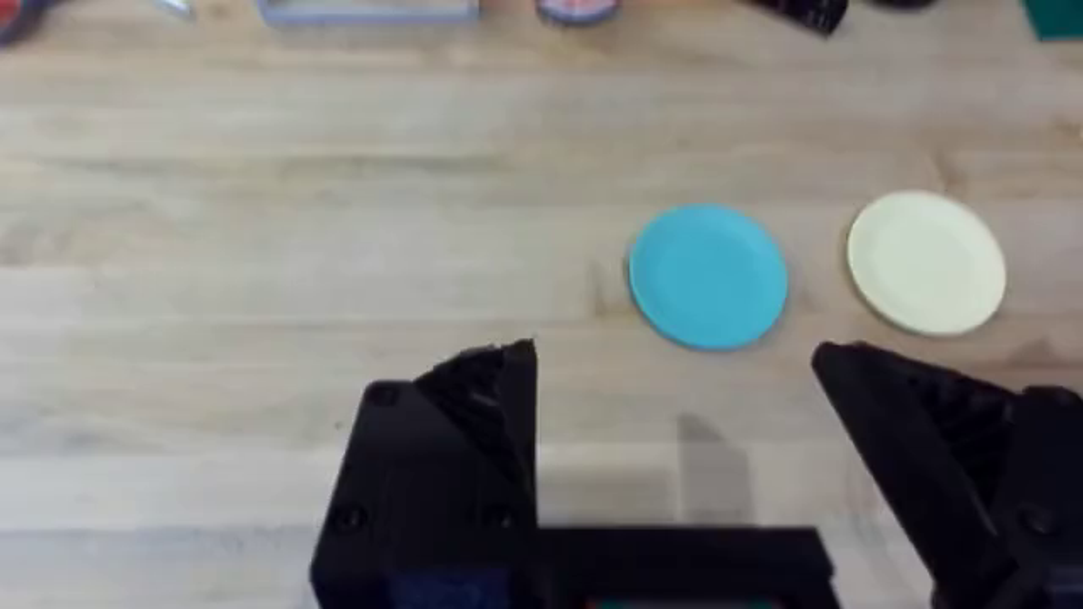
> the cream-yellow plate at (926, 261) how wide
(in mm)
~117 millimeters
